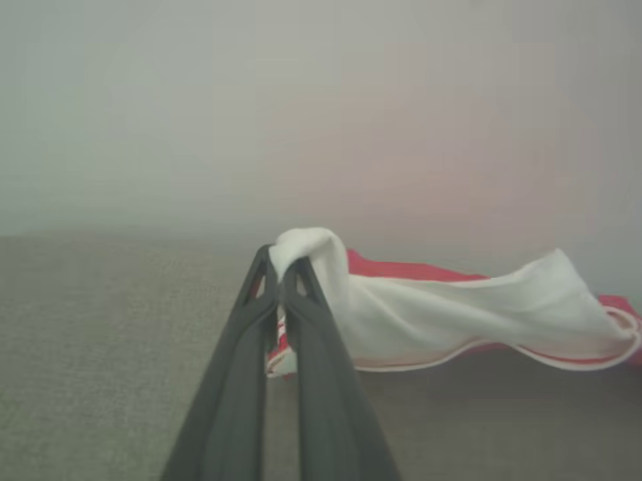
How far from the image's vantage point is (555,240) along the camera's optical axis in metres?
0.476

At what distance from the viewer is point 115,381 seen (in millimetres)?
207

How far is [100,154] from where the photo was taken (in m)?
0.397

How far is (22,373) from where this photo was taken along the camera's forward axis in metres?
0.196

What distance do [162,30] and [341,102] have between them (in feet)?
0.666

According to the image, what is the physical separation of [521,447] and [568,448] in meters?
0.036

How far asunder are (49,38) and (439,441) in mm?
521

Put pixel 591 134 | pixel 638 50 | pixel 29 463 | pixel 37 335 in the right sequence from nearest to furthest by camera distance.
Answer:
1. pixel 29 463
2. pixel 37 335
3. pixel 638 50
4. pixel 591 134

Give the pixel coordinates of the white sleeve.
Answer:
(473, 306)

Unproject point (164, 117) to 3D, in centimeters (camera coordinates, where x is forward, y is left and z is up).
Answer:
(37.1, 18.6, 14.6)

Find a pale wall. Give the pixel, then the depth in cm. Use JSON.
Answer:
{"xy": [298, 100], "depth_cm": 36.3}

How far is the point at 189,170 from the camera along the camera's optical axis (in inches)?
16.16

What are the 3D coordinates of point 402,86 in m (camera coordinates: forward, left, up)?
(0.357, -0.088, 0.168)

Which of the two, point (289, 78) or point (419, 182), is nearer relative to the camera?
point (289, 78)

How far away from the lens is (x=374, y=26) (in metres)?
0.323

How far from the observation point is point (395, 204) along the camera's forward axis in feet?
1.447

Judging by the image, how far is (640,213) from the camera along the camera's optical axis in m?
0.454

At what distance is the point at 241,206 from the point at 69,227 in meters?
0.271

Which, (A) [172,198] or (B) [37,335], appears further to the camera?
(A) [172,198]
